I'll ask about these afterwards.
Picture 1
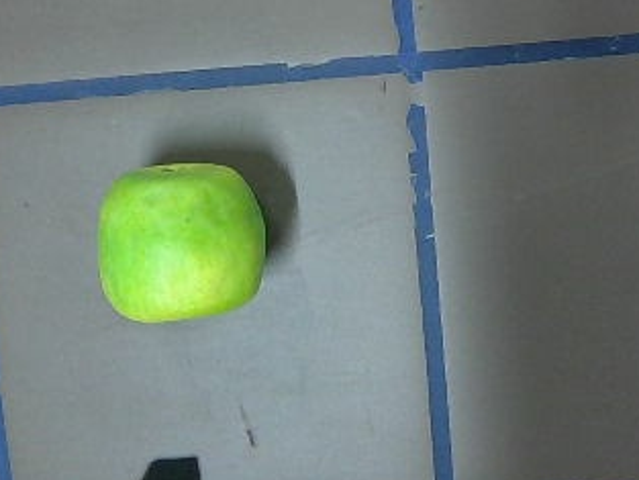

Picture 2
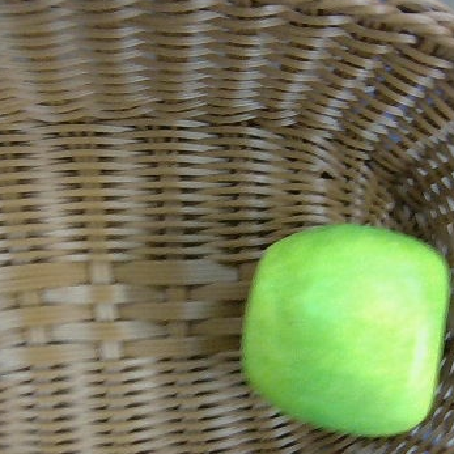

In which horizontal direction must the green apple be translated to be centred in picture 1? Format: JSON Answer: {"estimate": "right"}
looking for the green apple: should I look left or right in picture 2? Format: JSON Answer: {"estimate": "right"}
